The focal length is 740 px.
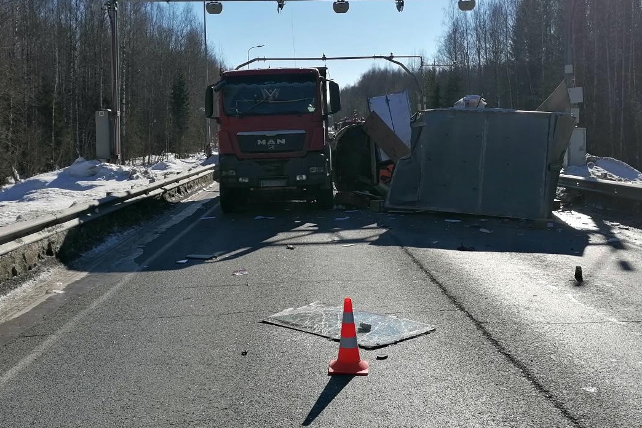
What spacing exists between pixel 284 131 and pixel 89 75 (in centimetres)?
4864

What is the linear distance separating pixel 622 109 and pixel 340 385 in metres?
47.2

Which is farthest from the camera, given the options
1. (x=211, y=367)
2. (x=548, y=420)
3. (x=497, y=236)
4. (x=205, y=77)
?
(x=205, y=77)

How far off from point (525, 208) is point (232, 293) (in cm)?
835

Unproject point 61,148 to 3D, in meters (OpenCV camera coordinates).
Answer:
(-17.82, -4.49, 50.48)

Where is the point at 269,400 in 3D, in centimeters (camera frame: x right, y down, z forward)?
(-34, 120, 488)

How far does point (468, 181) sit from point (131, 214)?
7.35m

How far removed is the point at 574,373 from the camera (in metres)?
5.30

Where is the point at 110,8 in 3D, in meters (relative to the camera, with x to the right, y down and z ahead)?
(-7.23, -7.05, 25.07)

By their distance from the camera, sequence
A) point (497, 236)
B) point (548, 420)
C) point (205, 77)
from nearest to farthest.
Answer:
point (548, 420), point (497, 236), point (205, 77)

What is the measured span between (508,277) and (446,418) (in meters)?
4.91

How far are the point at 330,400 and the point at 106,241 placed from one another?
9237 millimetres

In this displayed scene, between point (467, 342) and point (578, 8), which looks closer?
point (467, 342)

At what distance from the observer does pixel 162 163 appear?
3790 centimetres

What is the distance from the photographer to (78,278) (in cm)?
972

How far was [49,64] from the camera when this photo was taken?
58717 millimetres

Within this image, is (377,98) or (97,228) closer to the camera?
(97,228)

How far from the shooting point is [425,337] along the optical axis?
6.36 m

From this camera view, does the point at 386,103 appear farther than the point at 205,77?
No

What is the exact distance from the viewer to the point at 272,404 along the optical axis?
478cm

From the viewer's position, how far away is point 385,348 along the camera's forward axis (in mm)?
6079

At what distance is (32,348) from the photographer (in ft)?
20.4

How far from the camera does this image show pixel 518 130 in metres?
15.3
